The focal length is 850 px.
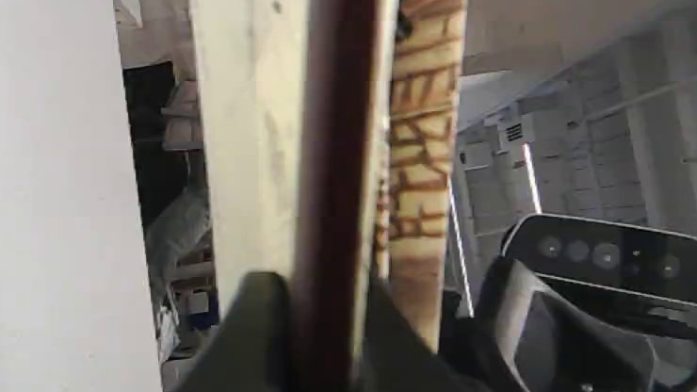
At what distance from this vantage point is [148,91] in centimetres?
319.7

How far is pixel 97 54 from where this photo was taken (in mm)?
633

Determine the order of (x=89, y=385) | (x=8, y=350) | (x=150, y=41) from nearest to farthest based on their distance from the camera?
(x=8, y=350)
(x=89, y=385)
(x=150, y=41)

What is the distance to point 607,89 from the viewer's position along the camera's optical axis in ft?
15.20

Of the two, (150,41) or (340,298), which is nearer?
(340,298)

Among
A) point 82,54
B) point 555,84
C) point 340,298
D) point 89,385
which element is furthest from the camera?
point 555,84

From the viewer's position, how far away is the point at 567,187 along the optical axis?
16.385 feet

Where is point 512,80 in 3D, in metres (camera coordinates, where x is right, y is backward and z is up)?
(1.000, -5.216, 0.706)

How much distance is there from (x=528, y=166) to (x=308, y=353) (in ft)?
17.40

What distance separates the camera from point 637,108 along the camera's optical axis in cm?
442.7

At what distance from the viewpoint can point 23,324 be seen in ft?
1.28

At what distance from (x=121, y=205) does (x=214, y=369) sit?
58.3 centimetres

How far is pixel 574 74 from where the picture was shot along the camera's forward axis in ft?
16.02

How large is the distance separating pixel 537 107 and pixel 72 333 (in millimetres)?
4971

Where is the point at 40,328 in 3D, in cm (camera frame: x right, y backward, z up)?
(-15.1, -41.5, -6.5)

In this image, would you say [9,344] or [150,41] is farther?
[150,41]

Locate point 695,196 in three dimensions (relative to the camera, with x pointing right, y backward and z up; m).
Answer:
(1.618, -4.128, 0.005)

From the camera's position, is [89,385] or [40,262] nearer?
[40,262]

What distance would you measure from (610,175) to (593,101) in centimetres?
42.7

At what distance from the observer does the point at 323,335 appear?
94 millimetres

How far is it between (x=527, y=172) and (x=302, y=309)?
531.8 centimetres

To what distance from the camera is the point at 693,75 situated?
410.9cm

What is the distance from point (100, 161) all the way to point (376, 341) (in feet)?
1.76
